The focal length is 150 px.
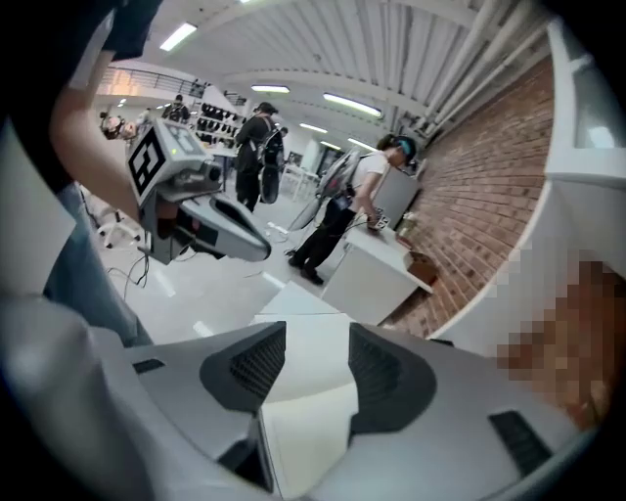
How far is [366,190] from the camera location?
886mm

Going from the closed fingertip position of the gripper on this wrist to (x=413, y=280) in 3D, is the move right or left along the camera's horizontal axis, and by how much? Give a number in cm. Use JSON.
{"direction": "right", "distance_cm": 55.8}

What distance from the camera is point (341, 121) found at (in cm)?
354.9

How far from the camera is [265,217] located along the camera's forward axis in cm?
233.8

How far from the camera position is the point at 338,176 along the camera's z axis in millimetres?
957

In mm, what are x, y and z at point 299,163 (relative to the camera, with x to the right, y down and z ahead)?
(-550, -2858, 4439)

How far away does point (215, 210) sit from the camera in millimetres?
134

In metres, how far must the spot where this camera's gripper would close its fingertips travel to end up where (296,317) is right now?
0.200

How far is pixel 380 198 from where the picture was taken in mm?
1981

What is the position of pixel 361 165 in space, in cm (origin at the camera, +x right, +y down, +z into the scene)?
(30.4, -57.3, 89.6)

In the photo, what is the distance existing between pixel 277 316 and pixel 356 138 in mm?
5056

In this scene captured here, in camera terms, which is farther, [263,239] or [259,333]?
[263,239]

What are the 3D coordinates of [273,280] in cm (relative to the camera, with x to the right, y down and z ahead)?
(-40.6, 28.3, 134.2)

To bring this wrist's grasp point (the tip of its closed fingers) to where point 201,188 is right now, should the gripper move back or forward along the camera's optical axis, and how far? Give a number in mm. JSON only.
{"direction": "forward", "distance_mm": 25}

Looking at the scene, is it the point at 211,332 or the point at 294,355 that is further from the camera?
the point at 211,332

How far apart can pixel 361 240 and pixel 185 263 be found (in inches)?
58.11

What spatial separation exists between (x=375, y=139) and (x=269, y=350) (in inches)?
201.51

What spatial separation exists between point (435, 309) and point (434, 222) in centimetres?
82.3

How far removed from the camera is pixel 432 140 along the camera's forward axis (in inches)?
82.15

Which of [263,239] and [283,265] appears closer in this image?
[263,239]

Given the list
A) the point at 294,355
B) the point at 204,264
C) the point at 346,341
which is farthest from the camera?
the point at 204,264

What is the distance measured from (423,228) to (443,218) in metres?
0.311

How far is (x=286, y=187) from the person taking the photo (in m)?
4.047

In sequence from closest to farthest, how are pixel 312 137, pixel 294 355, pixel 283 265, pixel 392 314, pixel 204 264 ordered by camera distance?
pixel 294 355
pixel 392 314
pixel 204 264
pixel 283 265
pixel 312 137

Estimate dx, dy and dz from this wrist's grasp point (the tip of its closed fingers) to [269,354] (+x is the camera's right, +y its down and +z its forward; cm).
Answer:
(-2.5, 1.7, -2.2)

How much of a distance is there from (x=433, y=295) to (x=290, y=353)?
2.803ft

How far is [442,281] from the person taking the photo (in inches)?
26.55
